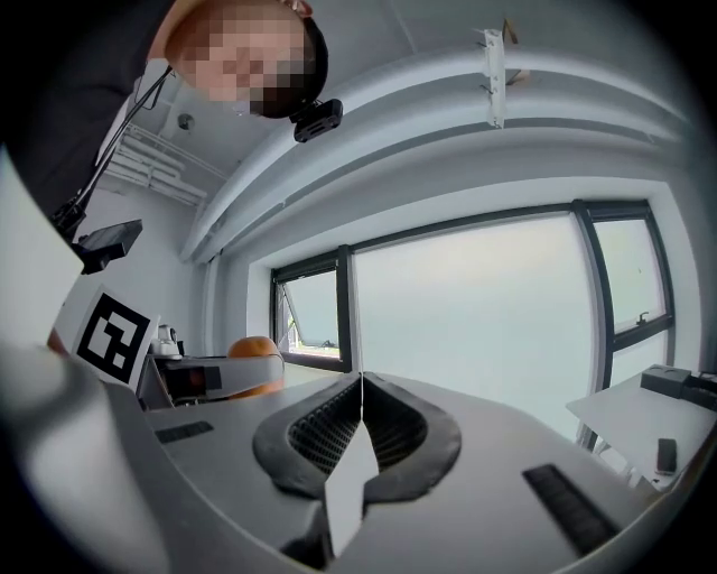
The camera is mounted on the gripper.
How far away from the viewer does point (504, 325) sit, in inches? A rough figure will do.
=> 31
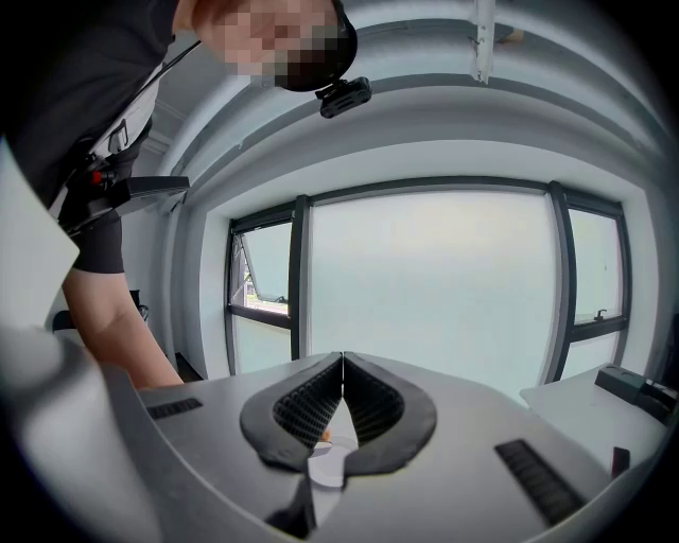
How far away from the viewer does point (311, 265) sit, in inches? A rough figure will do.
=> 43
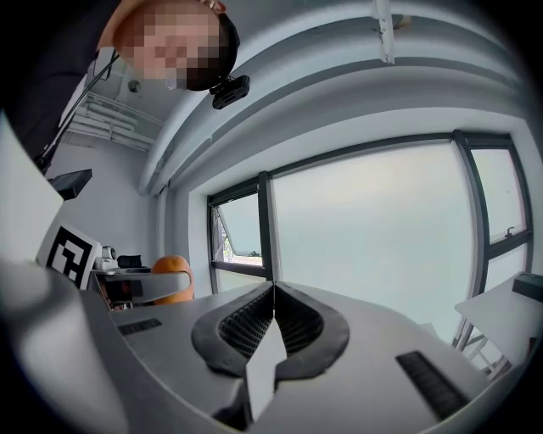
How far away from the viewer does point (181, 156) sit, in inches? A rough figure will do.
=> 37
